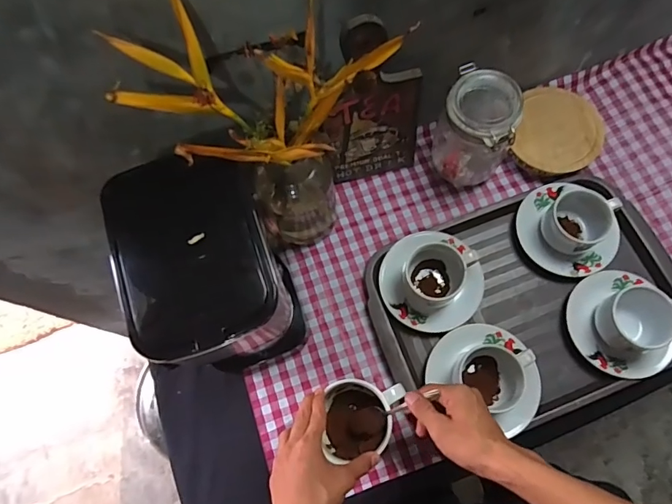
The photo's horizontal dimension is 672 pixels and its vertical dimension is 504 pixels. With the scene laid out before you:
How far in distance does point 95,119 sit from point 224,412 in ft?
1.29

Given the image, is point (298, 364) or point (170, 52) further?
point (298, 364)

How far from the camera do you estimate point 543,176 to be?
2.223ft

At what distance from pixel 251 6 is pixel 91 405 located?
1.20 metres

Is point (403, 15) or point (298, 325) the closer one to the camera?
point (403, 15)

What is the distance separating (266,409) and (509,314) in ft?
1.20

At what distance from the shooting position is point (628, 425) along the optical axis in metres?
1.13

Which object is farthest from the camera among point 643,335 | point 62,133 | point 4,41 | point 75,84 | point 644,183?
point 644,183

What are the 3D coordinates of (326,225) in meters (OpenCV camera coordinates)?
(-0.012, -0.038, 0.655)

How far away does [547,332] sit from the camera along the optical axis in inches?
23.89

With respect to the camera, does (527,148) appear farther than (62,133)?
Yes

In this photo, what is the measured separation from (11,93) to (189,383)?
388 mm

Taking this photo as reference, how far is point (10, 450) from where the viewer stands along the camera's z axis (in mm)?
1230

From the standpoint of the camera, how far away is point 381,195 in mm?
692

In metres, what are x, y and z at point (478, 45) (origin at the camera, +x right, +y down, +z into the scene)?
(0.189, -0.272, 0.568)

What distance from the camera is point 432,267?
0.63 meters

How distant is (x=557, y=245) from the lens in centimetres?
61.9

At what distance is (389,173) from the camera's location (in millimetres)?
701

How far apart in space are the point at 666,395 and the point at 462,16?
3.869 feet

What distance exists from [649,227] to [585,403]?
0.28m

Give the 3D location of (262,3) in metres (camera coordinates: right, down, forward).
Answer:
(-0.071, -0.242, 0.437)

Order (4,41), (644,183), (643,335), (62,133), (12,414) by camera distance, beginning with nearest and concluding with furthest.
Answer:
(4,41)
(62,133)
(643,335)
(644,183)
(12,414)

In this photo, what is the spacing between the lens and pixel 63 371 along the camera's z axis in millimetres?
1287
